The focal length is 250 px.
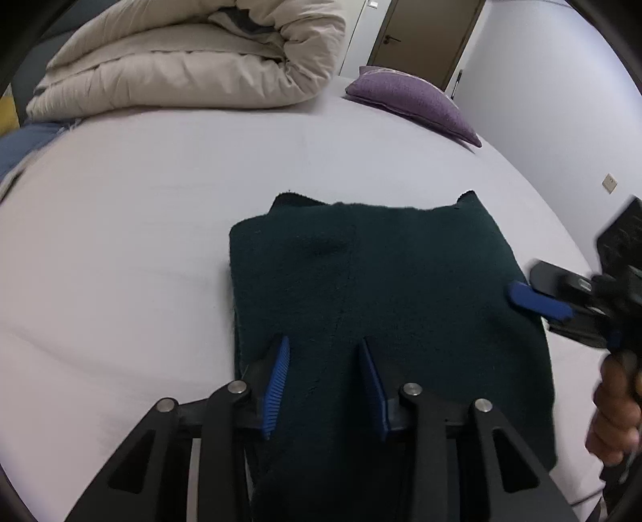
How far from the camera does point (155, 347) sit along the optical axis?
4.68 inches

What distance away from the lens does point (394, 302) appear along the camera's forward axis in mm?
139

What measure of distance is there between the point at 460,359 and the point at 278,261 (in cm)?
12.6

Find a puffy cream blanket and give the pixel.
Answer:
(193, 60)

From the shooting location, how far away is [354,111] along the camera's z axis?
480 mm

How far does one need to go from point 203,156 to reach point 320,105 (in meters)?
0.340

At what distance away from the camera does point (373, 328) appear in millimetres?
129

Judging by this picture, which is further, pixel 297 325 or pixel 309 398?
pixel 297 325

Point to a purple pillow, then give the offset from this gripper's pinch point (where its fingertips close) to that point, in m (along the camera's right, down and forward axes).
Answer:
(413,100), offset (0.259, -0.529, 0.394)

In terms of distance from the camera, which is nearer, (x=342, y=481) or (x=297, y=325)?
(x=342, y=481)

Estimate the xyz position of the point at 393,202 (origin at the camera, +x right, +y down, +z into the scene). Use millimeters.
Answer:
(82, -84, 263)

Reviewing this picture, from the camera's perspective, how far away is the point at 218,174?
0.225m

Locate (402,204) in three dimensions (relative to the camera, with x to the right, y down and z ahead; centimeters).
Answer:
(9.5, -8.5, 26.8)

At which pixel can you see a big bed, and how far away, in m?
(161, 193), 0.193 m

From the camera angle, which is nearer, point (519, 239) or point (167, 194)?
point (167, 194)

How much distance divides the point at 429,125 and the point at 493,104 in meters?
1.909

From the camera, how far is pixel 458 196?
33.4 centimetres

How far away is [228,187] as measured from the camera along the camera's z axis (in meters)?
0.216

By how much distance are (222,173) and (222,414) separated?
0.235 meters

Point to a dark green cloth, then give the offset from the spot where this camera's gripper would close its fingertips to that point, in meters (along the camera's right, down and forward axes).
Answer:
(381, 289), offset (0.036, -0.027, 0.012)

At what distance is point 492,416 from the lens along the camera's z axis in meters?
0.055
